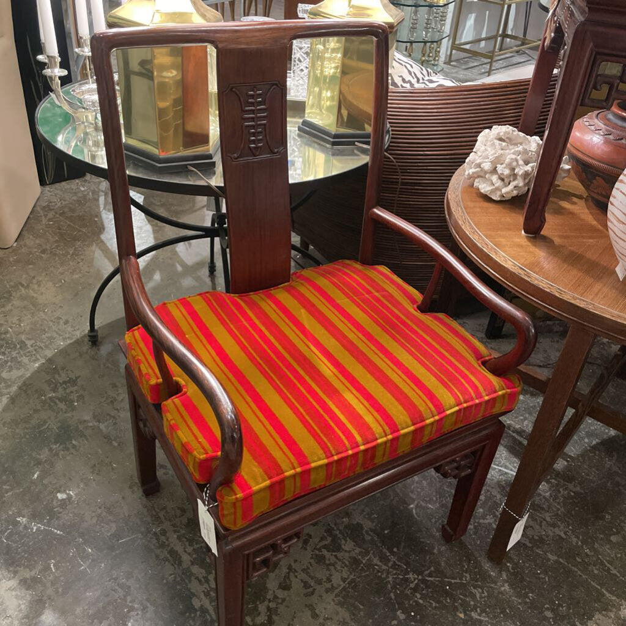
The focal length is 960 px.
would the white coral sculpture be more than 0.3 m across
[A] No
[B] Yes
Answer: A
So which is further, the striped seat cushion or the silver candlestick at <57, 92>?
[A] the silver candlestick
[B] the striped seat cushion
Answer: A
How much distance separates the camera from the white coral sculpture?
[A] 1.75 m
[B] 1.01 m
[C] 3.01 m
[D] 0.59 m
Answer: A
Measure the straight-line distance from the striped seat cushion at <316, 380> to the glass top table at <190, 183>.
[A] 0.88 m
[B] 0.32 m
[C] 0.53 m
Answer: C
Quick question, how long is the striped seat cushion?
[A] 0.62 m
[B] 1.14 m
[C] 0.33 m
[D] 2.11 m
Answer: A
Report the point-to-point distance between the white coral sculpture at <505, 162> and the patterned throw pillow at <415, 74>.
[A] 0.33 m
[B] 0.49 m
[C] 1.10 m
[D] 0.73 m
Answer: C
